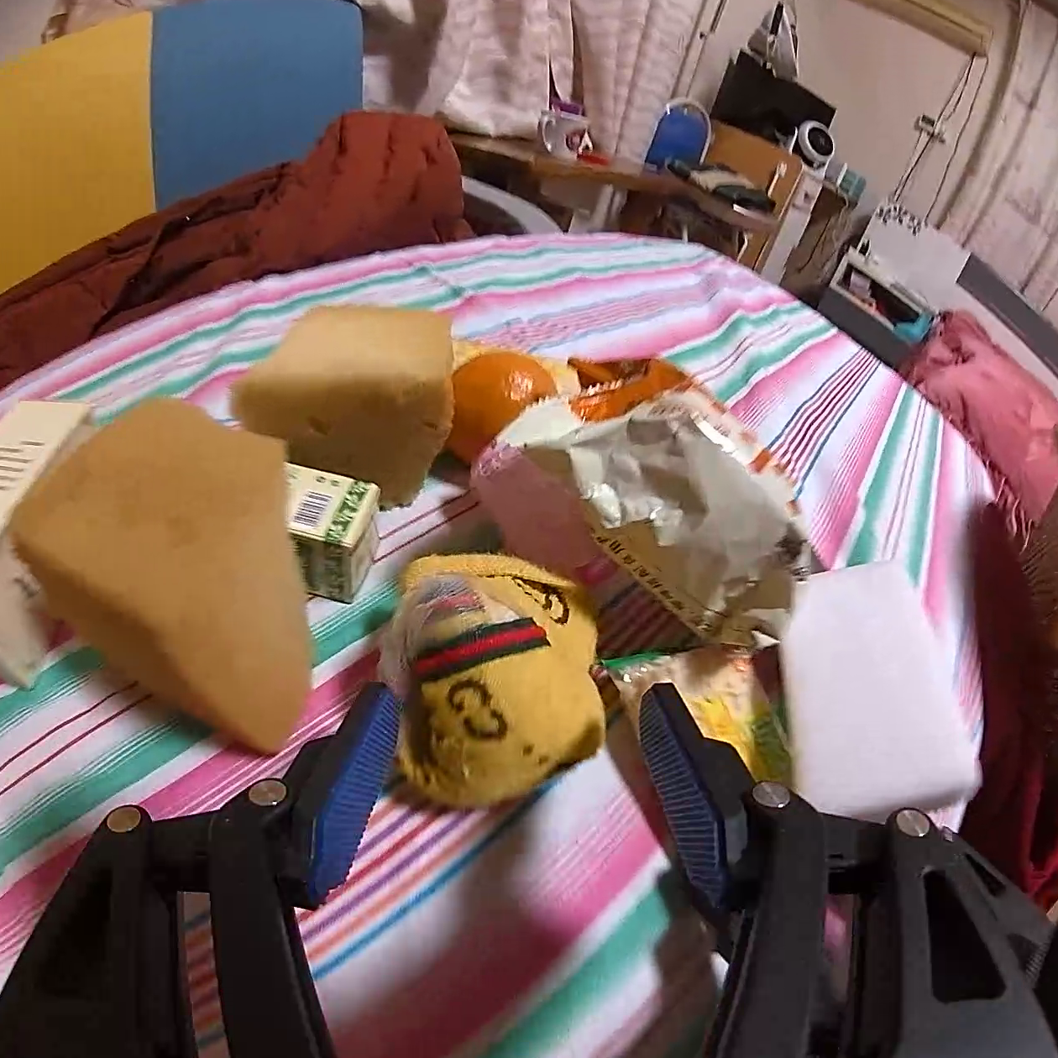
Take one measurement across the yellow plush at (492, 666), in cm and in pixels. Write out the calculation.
Actual size: about 6.7 cm
Edge pixels: (482, 554), (505, 799)
Apparent size = sqrt((505 - 482)^2 + (799 - 554)^2) = 246 px
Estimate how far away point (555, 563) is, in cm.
17.2
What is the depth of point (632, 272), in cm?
43.3
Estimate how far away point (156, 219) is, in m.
0.469
